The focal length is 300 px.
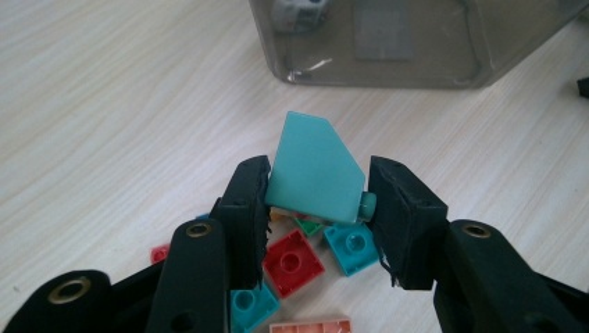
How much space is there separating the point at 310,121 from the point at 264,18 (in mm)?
114

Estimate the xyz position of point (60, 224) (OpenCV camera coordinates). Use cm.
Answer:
(-17.7, 4.3, 22.6)

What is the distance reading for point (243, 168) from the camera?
99mm

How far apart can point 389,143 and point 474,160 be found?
0.066 metres

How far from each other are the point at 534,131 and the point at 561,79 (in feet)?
0.202

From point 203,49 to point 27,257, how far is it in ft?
0.711

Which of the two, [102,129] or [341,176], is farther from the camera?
[102,129]

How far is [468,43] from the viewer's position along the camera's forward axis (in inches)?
10.59

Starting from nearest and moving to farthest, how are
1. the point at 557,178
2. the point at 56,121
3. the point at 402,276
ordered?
the point at 402,276, the point at 557,178, the point at 56,121

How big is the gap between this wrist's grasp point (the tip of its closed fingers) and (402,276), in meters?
0.044

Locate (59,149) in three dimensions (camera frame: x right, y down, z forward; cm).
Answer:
(-19.5, -1.5, 24.8)

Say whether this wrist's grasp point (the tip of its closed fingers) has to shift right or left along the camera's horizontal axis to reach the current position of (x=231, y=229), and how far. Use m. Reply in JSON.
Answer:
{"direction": "left", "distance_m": 0.026}

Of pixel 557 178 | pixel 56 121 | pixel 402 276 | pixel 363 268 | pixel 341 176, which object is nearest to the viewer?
pixel 402 276

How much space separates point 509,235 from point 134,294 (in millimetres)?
240

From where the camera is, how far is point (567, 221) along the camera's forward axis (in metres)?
0.216

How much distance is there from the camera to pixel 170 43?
0.285 metres

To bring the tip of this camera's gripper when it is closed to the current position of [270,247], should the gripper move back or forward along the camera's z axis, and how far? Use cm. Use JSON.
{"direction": "forward", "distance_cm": 7.9}

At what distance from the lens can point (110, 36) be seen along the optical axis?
0.954 feet

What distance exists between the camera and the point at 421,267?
0.078 m

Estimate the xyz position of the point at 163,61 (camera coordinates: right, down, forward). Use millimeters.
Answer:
(-121, -97, 277)

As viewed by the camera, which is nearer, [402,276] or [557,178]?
[402,276]

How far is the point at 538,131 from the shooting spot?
0.794 ft

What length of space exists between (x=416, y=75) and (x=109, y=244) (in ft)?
0.911

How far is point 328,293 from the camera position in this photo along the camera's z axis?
203 millimetres

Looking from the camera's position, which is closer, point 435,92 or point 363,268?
point 363,268

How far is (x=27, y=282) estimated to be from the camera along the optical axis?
0.695ft

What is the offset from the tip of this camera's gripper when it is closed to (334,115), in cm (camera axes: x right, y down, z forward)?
(2.3, -5.0, 13.8)
